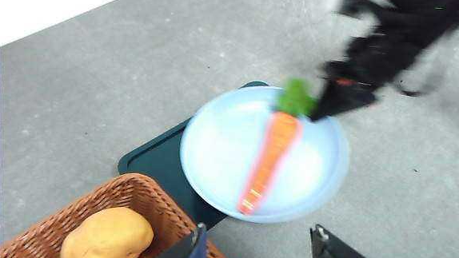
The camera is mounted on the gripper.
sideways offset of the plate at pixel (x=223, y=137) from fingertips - left 5 centimetres
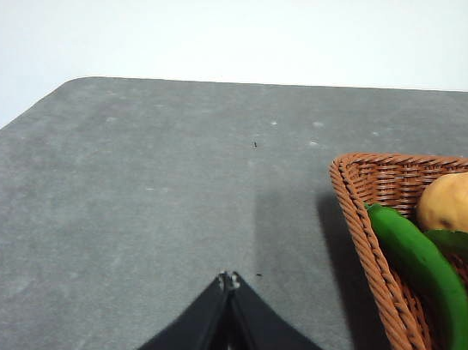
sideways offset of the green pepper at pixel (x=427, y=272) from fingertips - right 13 centimetres
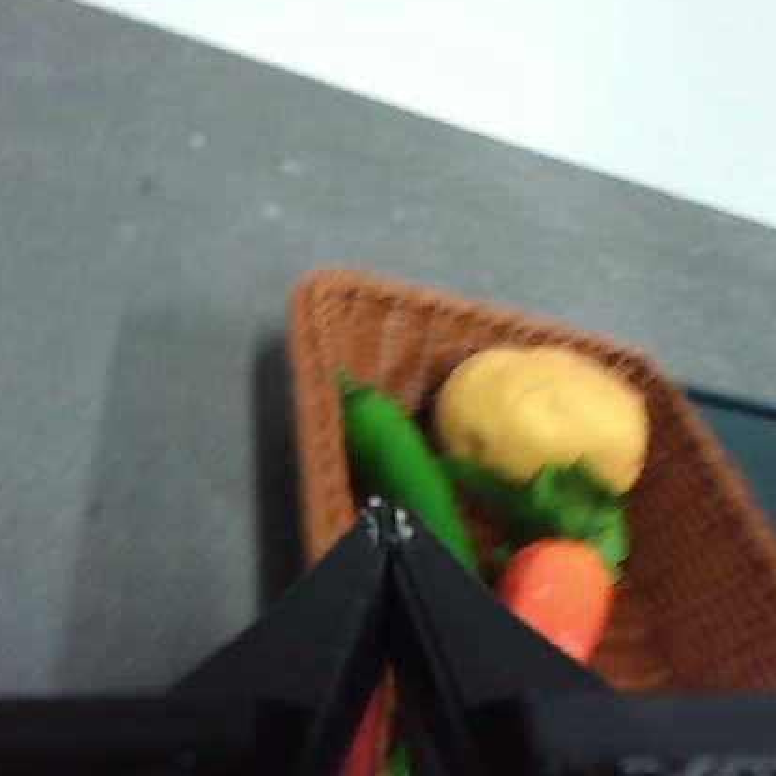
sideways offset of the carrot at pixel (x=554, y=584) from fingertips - right 6 centimetres
